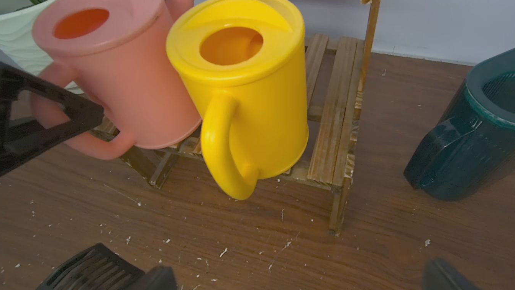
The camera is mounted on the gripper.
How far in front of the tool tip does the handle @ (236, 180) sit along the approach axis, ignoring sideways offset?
8.0 centimeters from the fingertips.

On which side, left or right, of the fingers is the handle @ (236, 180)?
I'm going with left.

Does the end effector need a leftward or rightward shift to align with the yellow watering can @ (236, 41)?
Pretty sure it's left.

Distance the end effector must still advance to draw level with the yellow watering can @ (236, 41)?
Estimated 13.1 centimeters.

